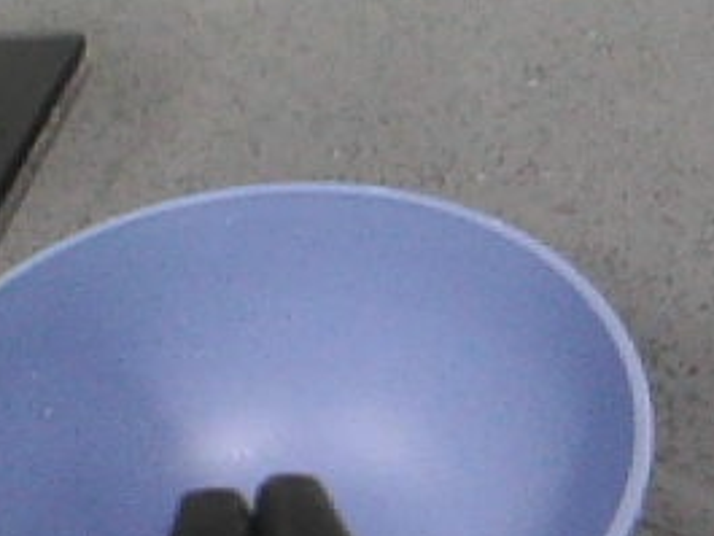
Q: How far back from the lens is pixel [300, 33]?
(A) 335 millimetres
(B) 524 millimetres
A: B
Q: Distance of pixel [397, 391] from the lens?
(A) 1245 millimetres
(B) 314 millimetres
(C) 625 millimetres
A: B
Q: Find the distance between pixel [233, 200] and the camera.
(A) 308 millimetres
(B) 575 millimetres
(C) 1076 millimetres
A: A
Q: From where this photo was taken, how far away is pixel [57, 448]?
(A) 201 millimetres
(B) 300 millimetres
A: B
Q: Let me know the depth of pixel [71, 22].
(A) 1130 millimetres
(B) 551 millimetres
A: B
